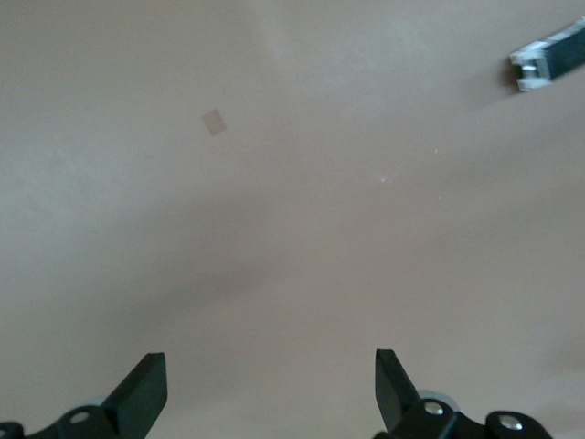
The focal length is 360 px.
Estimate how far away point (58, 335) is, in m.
0.547
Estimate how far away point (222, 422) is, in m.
0.599
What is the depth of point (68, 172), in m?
0.484
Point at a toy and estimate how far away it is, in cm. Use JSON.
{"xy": [548, 60], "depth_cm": 46.3}
